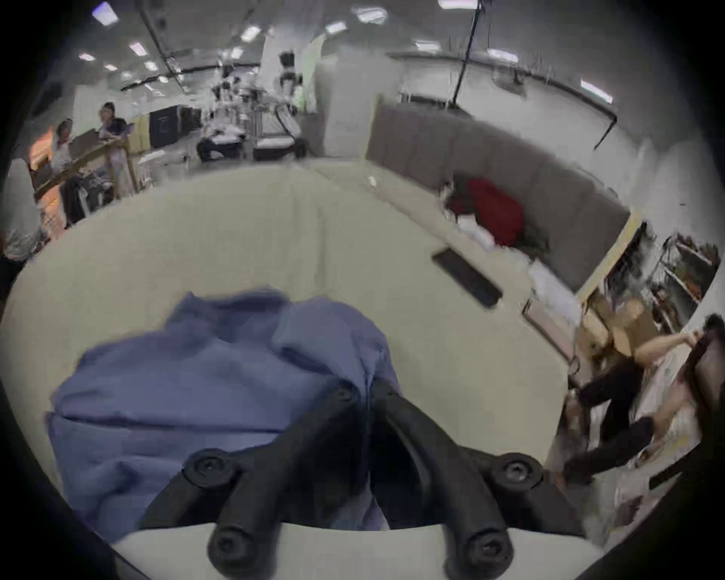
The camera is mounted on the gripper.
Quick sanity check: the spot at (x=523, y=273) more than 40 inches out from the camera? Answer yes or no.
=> No
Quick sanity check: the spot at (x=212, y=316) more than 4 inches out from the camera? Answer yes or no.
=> Yes
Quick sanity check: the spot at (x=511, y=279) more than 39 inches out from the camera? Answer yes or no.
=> No
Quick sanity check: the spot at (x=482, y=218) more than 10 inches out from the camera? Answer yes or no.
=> Yes
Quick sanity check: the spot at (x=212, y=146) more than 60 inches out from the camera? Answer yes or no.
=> Yes
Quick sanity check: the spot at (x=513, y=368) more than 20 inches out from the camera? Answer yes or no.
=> No
